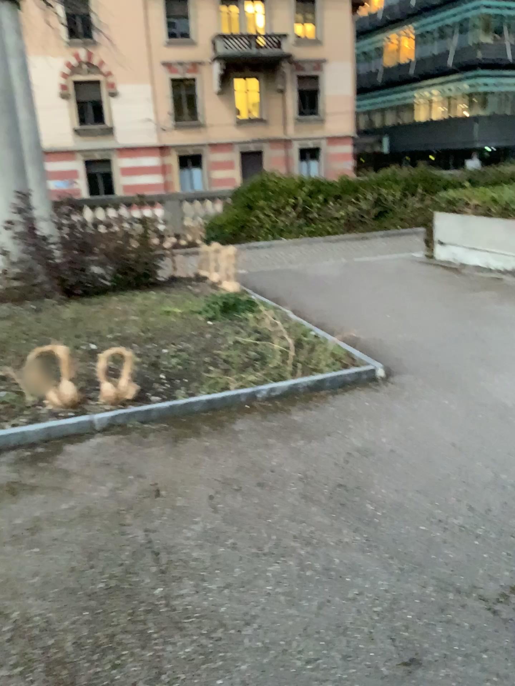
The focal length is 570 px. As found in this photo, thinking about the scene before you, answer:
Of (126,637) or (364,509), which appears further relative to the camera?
(364,509)

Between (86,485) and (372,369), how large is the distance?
1.88 m

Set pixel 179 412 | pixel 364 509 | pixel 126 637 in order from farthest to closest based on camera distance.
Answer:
pixel 179 412 → pixel 364 509 → pixel 126 637

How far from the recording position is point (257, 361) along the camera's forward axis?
4066 mm

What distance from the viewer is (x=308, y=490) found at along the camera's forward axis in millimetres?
2566

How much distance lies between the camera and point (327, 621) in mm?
1834

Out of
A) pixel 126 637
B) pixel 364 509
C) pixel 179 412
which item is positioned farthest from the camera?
pixel 179 412

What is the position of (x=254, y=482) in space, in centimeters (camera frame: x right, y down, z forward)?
(-1, 69, 266)

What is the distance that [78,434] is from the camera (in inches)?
127

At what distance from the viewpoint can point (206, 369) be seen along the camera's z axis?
13.0ft

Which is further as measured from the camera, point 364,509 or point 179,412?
point 179,412

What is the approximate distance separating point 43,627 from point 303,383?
6.54 ft

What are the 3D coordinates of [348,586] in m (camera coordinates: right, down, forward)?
(0.32, 0.87, 1.97)

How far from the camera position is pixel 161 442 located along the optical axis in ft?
10.2

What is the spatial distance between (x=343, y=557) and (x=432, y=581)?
321 mm

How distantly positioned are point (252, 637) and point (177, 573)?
0.41 metres

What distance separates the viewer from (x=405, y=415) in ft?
10.5

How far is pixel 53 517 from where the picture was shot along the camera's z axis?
2.50 meters

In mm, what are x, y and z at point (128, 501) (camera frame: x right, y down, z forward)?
(-577, 750, 2574)

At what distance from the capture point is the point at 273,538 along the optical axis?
225 centimetres

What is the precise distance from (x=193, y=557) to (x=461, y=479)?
124cm

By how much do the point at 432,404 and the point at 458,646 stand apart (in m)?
1.75
